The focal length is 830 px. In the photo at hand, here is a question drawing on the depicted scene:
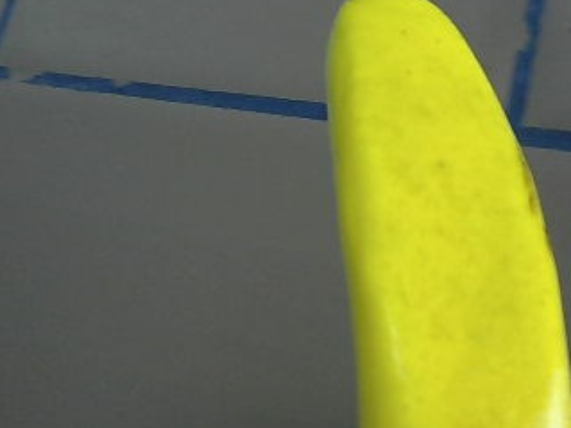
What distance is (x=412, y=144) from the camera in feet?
0.469

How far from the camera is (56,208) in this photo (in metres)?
0.548

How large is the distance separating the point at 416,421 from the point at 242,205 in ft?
1.178

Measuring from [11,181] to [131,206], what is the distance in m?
0.107

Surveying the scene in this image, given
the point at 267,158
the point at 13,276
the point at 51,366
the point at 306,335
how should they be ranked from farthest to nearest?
the point at 13,276
the point at 51,366
the point at 267,158
the point at 306,335

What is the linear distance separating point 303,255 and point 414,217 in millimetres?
313

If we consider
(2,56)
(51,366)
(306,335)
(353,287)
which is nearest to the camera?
(353,287)

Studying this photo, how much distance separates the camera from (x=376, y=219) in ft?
0.447

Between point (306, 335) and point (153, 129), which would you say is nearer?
point (306, 335)

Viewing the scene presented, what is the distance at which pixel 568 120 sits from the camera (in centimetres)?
38.9

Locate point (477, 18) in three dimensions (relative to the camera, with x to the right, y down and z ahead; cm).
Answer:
(10.2, -10.4, 42.6)

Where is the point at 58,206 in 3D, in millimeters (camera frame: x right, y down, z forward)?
(-144, -6, 547)

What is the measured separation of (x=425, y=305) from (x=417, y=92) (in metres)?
0.043

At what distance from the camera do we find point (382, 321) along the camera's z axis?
12.9 cm

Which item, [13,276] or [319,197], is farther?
[13,276]

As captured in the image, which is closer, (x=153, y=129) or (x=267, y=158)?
(x=267, y=158)

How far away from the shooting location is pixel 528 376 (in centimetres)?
12.1

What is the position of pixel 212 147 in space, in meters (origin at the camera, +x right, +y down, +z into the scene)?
(-0.043, -0.040, 0.496)

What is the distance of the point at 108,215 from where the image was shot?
524mm

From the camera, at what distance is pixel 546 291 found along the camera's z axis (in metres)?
0.129

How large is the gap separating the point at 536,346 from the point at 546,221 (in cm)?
27.4

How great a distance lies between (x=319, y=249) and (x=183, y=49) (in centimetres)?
17.0

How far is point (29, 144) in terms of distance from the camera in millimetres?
575
